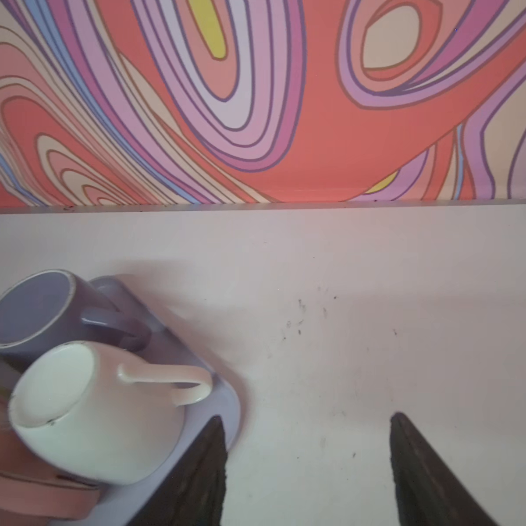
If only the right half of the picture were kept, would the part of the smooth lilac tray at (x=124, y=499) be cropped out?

Yes.

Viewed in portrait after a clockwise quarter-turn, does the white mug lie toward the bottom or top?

Top.

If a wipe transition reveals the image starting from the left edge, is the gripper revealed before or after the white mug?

After.

